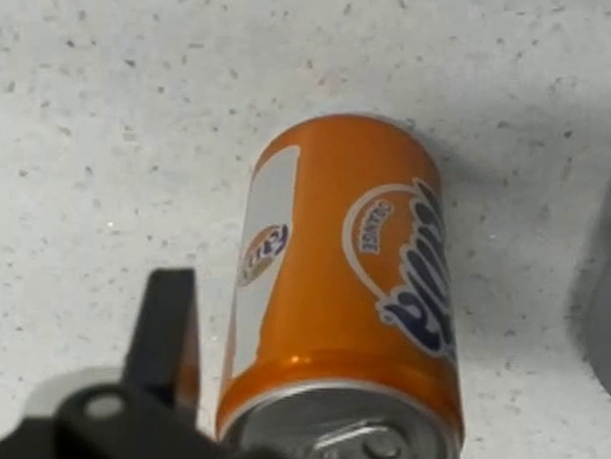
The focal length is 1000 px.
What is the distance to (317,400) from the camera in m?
0.21

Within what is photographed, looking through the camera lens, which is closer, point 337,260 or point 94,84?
point 337,260

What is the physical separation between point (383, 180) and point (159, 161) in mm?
77

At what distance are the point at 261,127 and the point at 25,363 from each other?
138 mm

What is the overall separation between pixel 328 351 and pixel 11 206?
0.479ft

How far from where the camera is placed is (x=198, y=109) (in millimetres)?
291

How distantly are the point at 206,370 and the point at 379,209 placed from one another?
0.436 ft

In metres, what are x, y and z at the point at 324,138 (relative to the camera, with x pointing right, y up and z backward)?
(0.005, 0.025, -0.277)

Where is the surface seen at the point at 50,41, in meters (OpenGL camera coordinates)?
(-0.072, 0.053, -0.279)

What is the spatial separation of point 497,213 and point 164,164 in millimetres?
103

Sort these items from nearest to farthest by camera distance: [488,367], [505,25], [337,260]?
1. [337,260]
2. [505,25]
3. [488,367]

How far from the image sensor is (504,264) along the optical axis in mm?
323

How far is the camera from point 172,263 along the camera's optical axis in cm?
32.9

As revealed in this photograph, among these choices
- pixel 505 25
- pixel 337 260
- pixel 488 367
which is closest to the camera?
pixel 337 260

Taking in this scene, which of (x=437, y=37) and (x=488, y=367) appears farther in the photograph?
(x=488, y=367)

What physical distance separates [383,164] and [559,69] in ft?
0.18

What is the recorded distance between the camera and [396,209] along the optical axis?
25.6 centimetres

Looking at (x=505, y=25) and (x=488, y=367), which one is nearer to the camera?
(x=505, y=25)

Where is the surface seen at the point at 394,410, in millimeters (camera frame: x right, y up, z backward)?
(19, -38, -215)

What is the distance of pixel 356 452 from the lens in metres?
0.22

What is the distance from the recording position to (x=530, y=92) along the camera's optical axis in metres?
0.28

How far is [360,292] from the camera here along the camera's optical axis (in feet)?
0.75

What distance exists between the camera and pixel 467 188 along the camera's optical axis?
30.4cm
